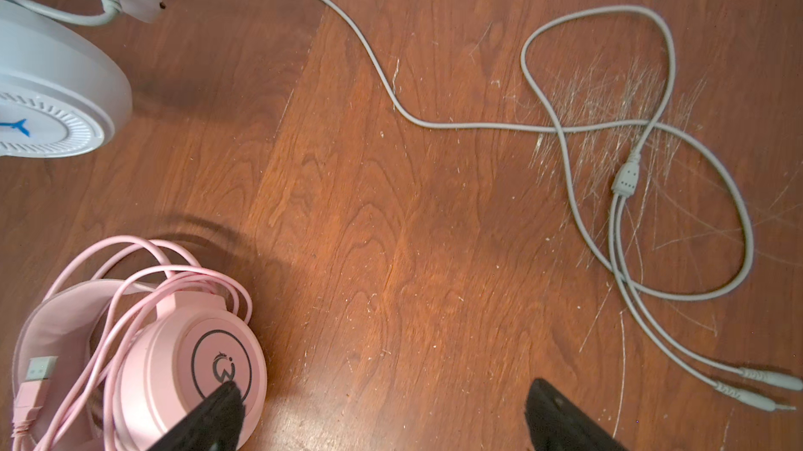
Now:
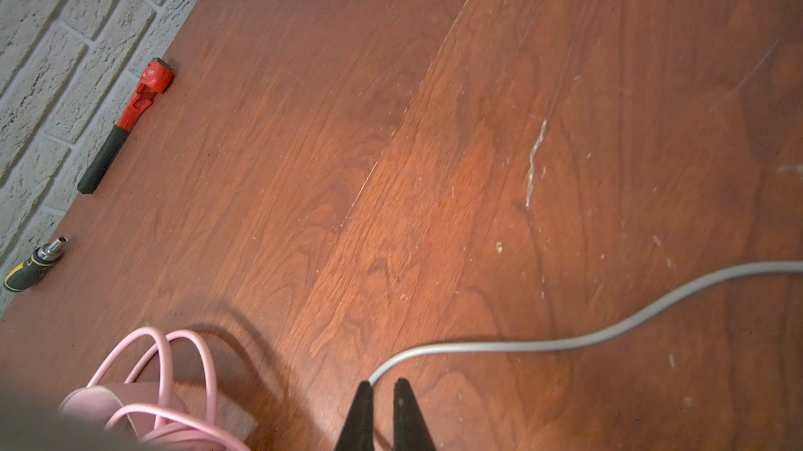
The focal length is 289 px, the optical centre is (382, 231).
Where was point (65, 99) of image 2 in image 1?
out of view
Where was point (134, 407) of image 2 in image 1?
[142, 272]
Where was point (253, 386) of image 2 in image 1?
[225, 260]
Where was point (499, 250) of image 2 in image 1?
[382, 136]
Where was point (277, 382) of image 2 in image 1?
[246, 251]
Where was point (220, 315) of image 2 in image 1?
[173, 224]
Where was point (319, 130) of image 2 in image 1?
[234, 66]
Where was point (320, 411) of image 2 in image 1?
[286, 254]
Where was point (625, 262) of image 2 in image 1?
[440, 131]
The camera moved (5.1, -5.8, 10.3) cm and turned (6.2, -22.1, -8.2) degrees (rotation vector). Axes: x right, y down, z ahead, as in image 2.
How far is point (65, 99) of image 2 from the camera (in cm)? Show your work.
Match in image 1: out of view, so can't triangulate
Depth ≈ 48.1 cm
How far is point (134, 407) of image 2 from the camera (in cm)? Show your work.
Match in image 1: (142, 272)
Lens distortion: small, but non-square pixels can throw off triangulation
Depth ≈ 16.2 cm
